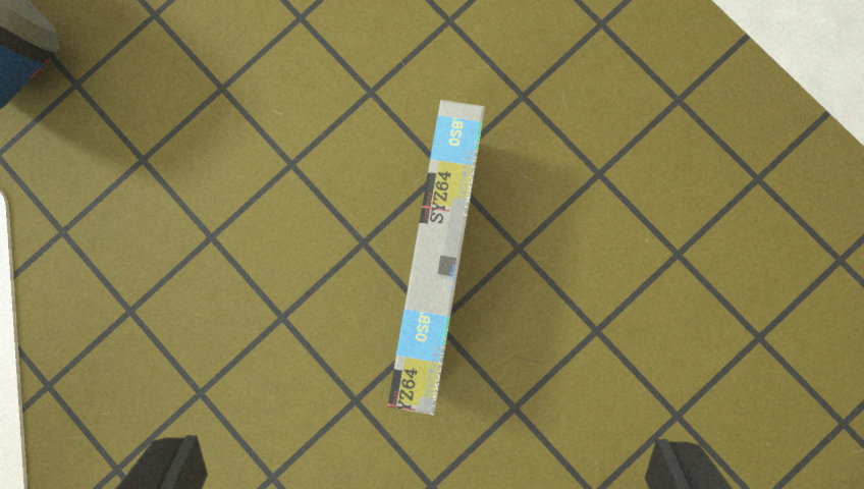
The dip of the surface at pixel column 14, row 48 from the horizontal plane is 83 degrees.
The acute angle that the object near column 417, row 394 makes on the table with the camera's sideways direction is 80 degrees.
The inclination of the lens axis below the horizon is 85 degrees.
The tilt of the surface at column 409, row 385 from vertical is 90 degrees.
